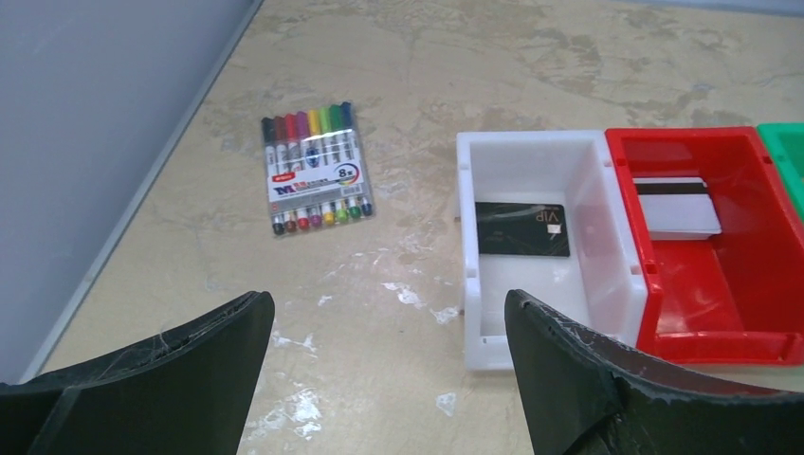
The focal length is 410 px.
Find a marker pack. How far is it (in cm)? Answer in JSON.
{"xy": [319, 189], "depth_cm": 39.4}
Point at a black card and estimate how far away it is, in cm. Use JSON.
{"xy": [520, 227], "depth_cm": 37.3}
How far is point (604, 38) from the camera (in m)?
0.492
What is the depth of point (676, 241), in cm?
36.2
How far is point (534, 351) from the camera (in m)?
0.115
